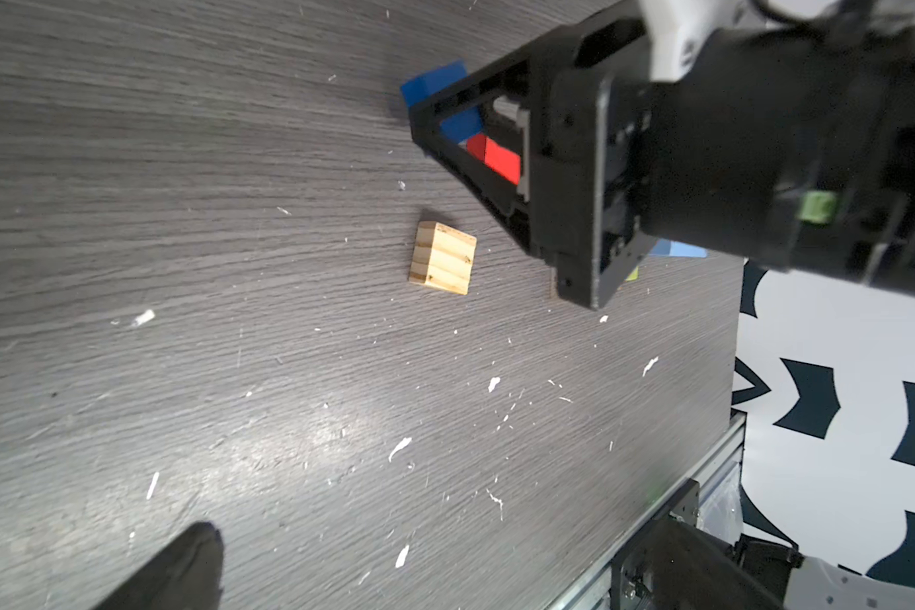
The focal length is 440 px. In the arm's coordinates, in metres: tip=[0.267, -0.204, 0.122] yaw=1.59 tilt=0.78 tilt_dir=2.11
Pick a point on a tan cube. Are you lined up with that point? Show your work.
Tan cube: at (442, 258)
Going straight down, the gripper lands at: (244, 409)
Error right in the picture ≈ 0.093 m
Error up in the picture ≈ 0.055 m
Picture right, in the arm's axes = (cos(yaw), sin(yaw)) = (cos(1.59), sin(1.59)) = (-0.019, 1.000)
Picture up, in the arm's axes = (-sin(yaw), cos(yaw)) = (-1.000, -0.019)
Move = error right · picture right + error up · picture up = 0.093 · (-0.019, 1.000) + 0.055 · (-1.000, -0.019) = (-0.057, 0.092) m
Target = tip + move = (0.267, -0.204) + (-0.057, 0.092) = (0.210, -0.112) m
Length of the move = √((-0.057)² + 0.092²) = 0.108 m
Lined up (within 0.02 m)? 0.108 ≥ 0.02, so no
